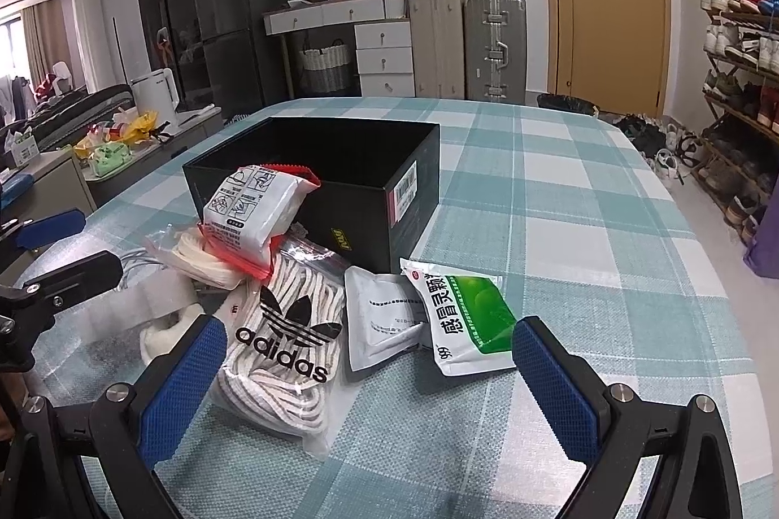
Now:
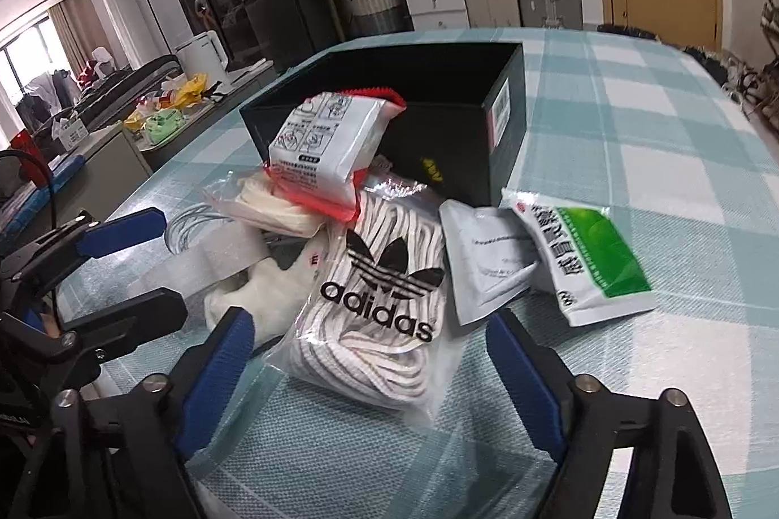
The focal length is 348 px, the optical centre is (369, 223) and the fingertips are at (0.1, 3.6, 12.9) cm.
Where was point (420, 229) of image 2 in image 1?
[324, 289]
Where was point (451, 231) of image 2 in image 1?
[352, 293]
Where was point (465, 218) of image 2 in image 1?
[366, 282]
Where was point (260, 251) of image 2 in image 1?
[190, 296]
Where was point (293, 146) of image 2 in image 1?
[223, 210]
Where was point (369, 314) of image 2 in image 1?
[274, 357]
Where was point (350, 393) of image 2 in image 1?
[256, 419]
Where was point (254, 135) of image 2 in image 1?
[193, 190]
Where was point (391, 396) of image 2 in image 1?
[290, 424]
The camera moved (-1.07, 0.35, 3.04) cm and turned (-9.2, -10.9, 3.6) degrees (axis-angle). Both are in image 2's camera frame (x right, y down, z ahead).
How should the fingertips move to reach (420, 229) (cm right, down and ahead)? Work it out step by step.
Match in image 1: (324, 289)
Lens distortion: small
Corrected for the turn = (324, 289) rotated by (9.2, 10.9, -3.6) degrees = (393, 233)
Parallax in x = 393 - 420 = -27 px
Pixels from centre = 393 - 369 = 24 px
Depth = (focal length * move right - pixels from centre * move ahead) / parallax = (348 * (-1.07) - 24 * 3.04) / (-27) = (-372.36 - 72.96) / (-27) = -445.32 / (-27) = 16.5 cm
Right of the camera = (x - centre x) * depth / focal length = (420 - 369) * 16.5 / 348 = 2.4 cm
Down from the camera = (y - centre y) * depth / focal length = (229 - 223) * 16.5 / 348 = 0.3 cm
From the fingertips = (right, down, depth) - fingertips = (2.4, 0.3, 16.5) - (0.1, 3.6, 12.9) = (2.3, -3.3, 3.6) cm
Between the fingers? no
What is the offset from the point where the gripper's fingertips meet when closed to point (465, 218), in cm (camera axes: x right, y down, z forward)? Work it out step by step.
Match in image 1: (366, 282)
Lens distortion: too large to triangulate
Depth ≈ 16.6 cm
Right of the camera = (x - centre x) * depth / focal length = (465 - 369) * 16.6 / 348 = 4.6 cm
Down from the camera = (y - centre y) * depth / focal length = (218 - 223) * 16.6 / 348 = -0.2 cm
From the fingertips = (right, down, depth) - fingertips = (4.6, -0.2, 16.6) - (0.1, 3.6, 12.9) = (4.5, -3.8, 3.7) cm
Between the fingers? no
